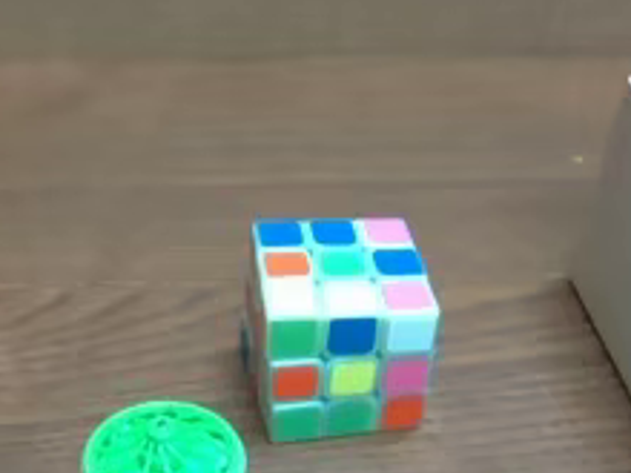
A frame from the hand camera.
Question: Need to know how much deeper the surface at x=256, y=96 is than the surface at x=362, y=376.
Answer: 0.247 m

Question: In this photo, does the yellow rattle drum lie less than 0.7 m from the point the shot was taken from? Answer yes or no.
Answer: not in this picture

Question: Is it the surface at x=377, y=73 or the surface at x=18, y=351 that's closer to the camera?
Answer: the surface at x=18, y=351

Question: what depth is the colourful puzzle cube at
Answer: 0.303 m

